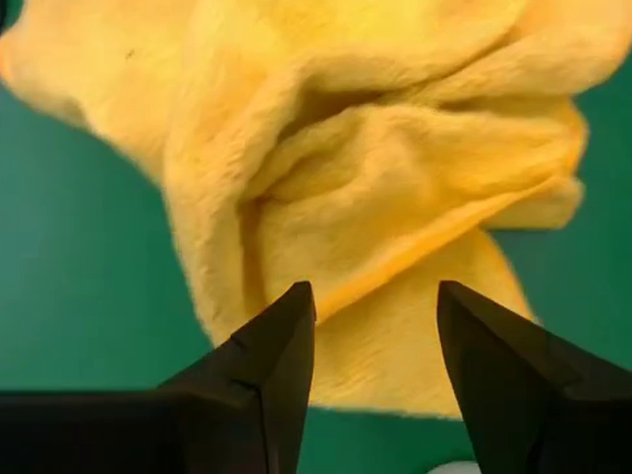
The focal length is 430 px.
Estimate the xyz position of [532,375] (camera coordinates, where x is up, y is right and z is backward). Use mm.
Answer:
(-21, 33, -62)

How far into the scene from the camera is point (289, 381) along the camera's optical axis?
0.074 metres

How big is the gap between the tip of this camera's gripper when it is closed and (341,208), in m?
0.040

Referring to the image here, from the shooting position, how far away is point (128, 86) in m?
0.149

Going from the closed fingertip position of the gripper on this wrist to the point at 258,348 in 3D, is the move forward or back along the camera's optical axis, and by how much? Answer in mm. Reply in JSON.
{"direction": "back", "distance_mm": 37}

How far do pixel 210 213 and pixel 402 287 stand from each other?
69 millimetres

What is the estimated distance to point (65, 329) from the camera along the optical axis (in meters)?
0.182

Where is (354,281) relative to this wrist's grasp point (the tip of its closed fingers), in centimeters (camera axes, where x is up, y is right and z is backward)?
(0.4, -0.2, -3.3)

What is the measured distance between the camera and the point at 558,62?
0.127 metres

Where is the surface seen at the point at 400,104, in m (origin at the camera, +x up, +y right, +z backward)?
(0.043, 0.028, -0.138)

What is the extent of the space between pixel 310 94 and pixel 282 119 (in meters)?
0.013

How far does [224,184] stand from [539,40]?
10.7 centimetres

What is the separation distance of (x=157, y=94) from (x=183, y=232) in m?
0.049

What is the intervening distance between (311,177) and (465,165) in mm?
52

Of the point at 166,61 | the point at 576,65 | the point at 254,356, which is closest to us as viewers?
the point at 254,356

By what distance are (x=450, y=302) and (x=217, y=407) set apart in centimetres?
6.4

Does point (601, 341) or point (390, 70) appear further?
point (601, 341)

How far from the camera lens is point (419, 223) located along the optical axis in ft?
0.468

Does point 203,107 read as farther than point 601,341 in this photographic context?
No

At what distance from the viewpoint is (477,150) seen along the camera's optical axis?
14.0 centimetres

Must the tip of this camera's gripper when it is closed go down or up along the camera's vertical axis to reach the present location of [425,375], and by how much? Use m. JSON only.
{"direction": "down", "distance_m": 0.030}

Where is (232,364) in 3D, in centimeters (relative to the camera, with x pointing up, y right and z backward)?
(-2.0, -1.3, -6.6)

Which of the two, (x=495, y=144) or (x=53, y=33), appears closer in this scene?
(x=495, y=144)

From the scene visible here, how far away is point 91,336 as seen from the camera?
0.181 m

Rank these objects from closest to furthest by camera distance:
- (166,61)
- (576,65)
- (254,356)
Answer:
(254,356), (576,65), (166,61)

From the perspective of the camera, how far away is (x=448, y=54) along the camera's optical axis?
0.134 m

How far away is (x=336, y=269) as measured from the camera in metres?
0.143
